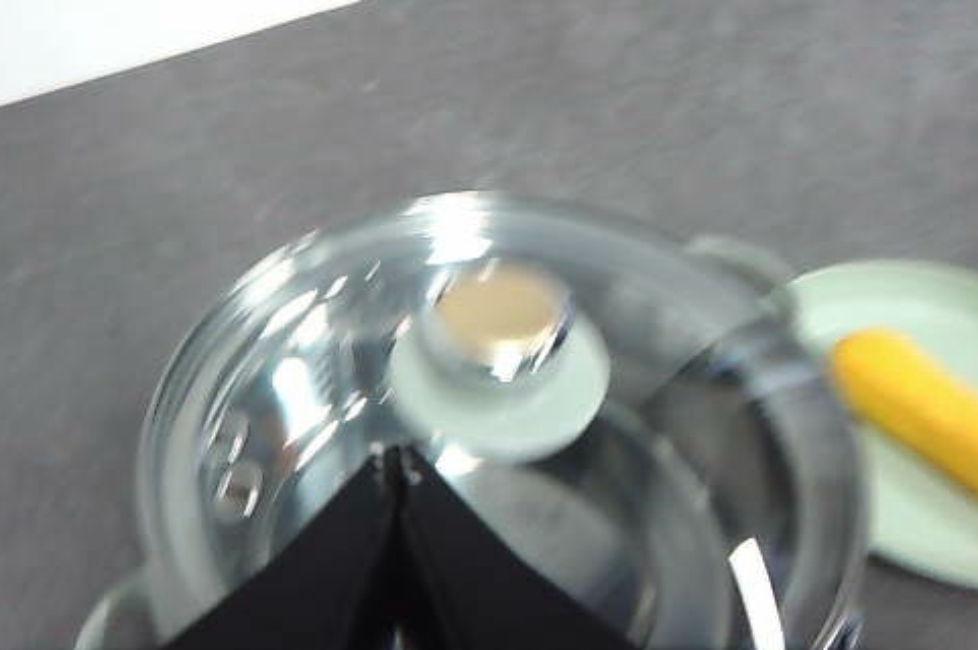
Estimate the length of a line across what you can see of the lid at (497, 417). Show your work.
Physical size ≈ 24.4 cm
Edge pixels: (154, 402), (849, 433)
Apparent size = √((849 − 154)² + (433 − 402)²) = 696 px
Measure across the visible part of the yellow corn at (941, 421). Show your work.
Physical size ≈ 4.2 cm
Edge pixels: (919, 454), (965, 387)
Apparent size = √((965 − 919)² + (454 − 387)²) = 81 px
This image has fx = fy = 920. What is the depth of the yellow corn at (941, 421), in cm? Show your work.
Distance = focal length × physical size / apparent size = 920 × 4.2 / 81 = 47.7 cm
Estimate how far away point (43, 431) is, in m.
0.511
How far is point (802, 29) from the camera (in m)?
0.768
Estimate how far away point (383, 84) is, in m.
0.745
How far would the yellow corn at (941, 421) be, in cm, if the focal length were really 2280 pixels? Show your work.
Distance = focal length × physical size / apparent size = 2280 × 4.2 / 81 = 118.2 cm
